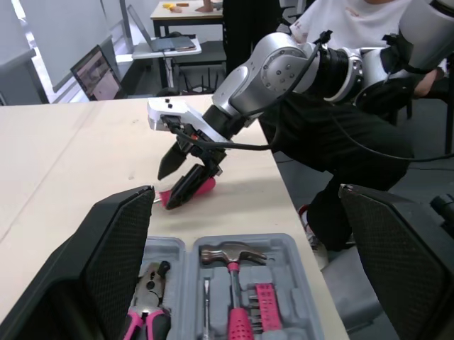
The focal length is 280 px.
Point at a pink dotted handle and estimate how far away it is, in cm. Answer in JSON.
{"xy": [240, 329], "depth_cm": 24.8}
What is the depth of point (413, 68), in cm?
30.6
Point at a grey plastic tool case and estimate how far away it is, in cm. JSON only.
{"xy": [284, 272], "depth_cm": 30.5}
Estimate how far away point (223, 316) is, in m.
0.26
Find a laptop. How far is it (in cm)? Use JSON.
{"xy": [95, 76], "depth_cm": 110.1}
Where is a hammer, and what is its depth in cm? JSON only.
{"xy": [229, 253], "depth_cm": 32.2}
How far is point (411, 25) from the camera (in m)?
0.29
